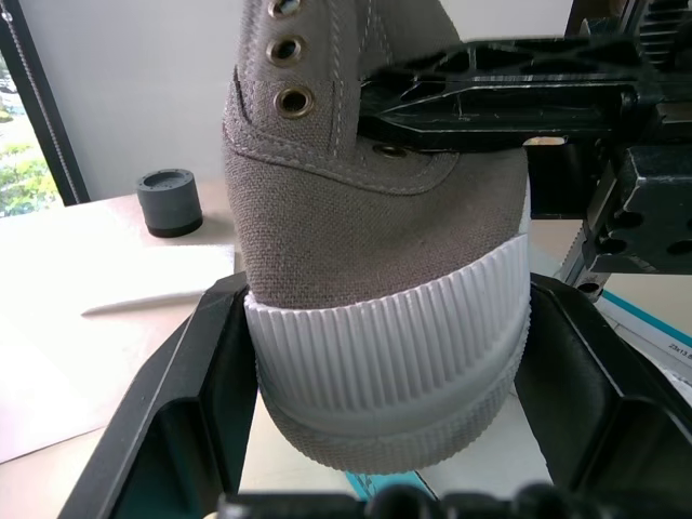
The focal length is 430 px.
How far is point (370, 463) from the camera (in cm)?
7.6
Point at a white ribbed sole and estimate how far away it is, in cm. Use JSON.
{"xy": [381, 386], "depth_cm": 6.8}
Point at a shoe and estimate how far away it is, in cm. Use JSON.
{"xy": [385, 253], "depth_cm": 7.2}
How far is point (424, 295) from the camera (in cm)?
6.7
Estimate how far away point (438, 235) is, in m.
0.075
